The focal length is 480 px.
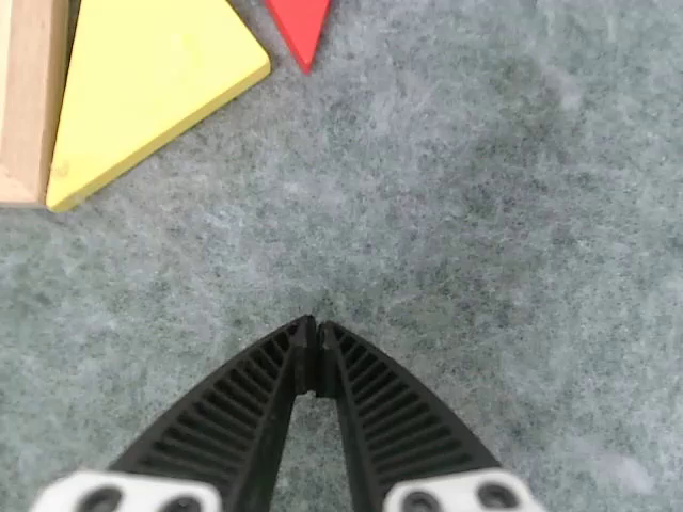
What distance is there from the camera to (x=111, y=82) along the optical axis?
4.92 inches

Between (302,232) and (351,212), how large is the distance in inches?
0.61

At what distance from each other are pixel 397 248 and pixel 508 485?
0.078 m

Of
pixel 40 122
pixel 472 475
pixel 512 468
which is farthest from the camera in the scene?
pixel 512 468

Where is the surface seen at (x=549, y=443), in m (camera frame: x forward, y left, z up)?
(0.144, -0.059, -0.056)

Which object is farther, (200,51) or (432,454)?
(200,51)

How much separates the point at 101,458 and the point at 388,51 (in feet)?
0.457

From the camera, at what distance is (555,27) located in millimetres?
153

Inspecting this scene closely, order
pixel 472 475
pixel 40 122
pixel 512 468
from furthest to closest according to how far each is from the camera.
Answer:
pixel 512 468, pixel 40 122, pixel 472 475

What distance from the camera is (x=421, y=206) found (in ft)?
0.470

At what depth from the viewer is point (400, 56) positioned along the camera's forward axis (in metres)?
0.145

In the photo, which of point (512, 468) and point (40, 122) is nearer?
point (40, 122)

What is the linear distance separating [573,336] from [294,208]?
0.304ft

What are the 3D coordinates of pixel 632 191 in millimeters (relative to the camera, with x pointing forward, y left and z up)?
(153, -89, 21)

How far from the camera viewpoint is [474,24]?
5.88 inches

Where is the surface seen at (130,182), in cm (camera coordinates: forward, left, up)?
(13.3, 6.1, 2.0)

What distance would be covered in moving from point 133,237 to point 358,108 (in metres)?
0.073

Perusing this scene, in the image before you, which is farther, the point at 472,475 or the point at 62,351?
the point at 62,351

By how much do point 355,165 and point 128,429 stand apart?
0.313ft

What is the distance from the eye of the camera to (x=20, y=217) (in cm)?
12.8

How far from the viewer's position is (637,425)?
0.485 ft

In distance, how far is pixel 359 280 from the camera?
0.139 metres

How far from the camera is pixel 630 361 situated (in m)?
0.149
